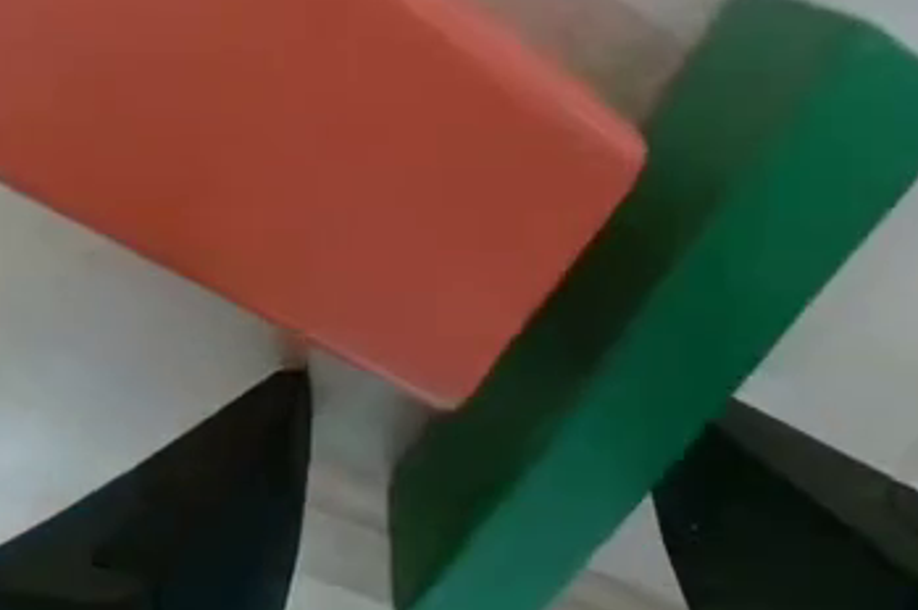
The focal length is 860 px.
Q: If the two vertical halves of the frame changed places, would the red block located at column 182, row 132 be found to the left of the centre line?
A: no
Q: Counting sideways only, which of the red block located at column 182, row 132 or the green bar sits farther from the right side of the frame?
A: the red block
